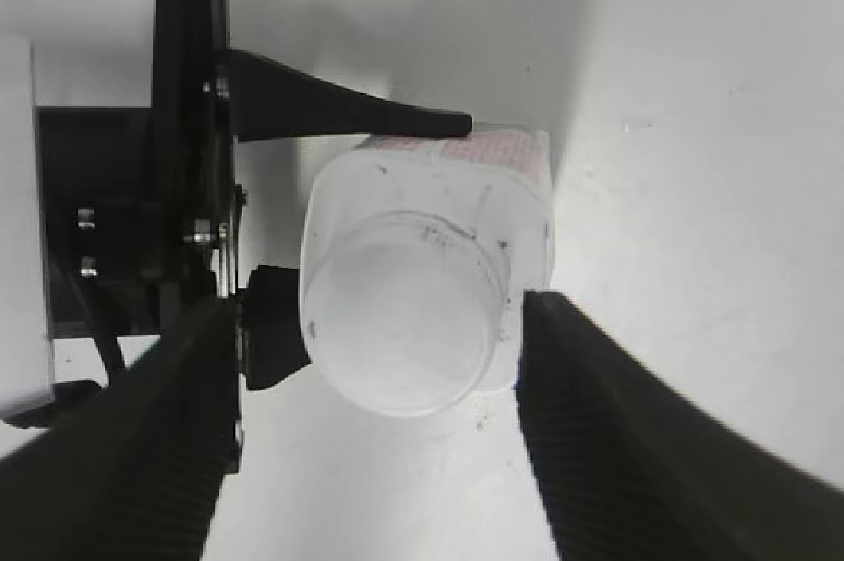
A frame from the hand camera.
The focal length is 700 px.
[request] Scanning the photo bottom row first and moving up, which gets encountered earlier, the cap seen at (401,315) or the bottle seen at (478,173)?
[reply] the cap
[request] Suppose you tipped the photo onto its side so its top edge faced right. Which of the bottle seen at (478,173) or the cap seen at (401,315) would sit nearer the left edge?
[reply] the cap
